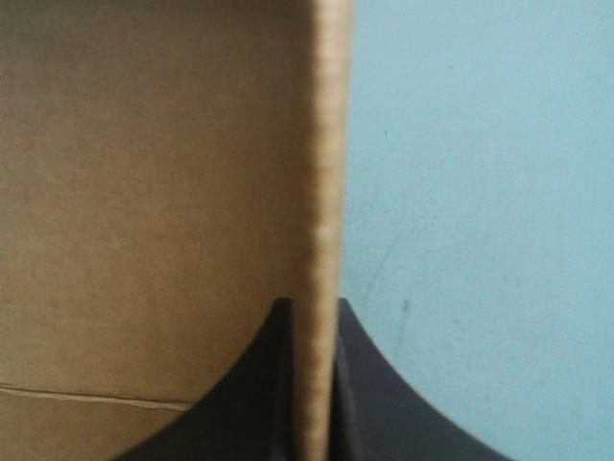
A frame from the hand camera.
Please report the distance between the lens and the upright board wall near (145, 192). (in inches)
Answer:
6 in
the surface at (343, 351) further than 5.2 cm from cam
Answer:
yes
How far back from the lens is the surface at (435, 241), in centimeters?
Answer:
38 cm
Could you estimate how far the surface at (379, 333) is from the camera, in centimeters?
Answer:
36 cm
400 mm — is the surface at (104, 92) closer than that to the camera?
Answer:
yes
